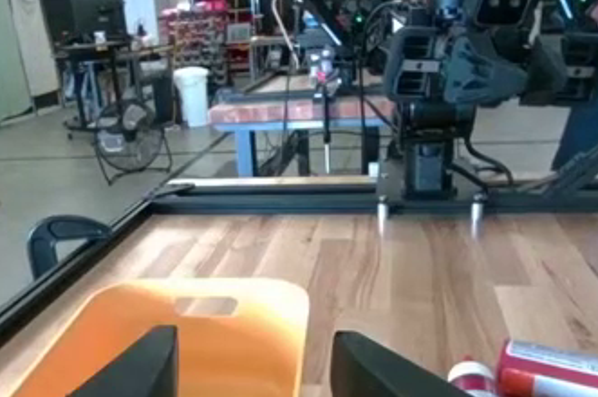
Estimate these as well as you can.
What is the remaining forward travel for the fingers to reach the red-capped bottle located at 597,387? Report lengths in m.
0.197
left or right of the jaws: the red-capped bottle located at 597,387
right
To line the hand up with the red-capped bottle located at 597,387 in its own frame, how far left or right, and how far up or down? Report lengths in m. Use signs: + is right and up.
(0.212, -0.129)
